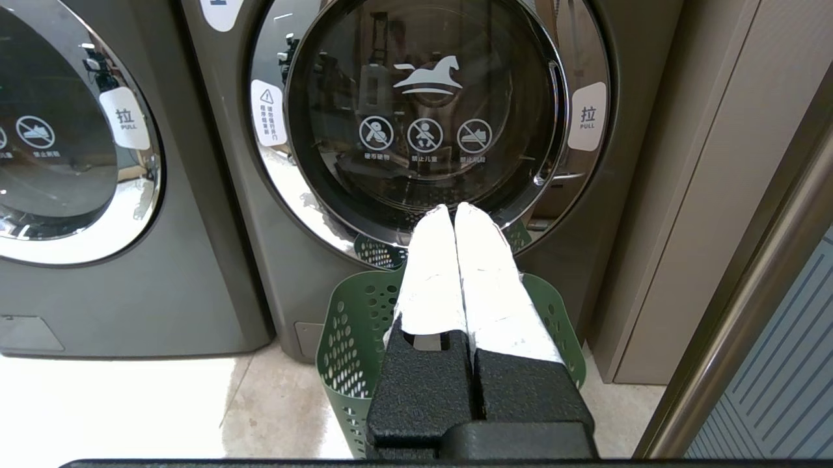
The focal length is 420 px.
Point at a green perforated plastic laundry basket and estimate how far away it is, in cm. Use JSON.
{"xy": [344, 337], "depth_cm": 73.9}
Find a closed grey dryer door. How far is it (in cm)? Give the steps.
Location: (423, 123)
Edge pixels: (252, 133), (603, 133)
Size in the image = 603 − 252 = 351 px
Real size ≈ 52.2 cm
Distance = focal length × real size ÷ size in the image = 420 × 52.2 ÷ 351 = 62.5 cm
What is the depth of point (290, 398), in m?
0.881
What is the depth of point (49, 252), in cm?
77.7
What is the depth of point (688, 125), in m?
0.602
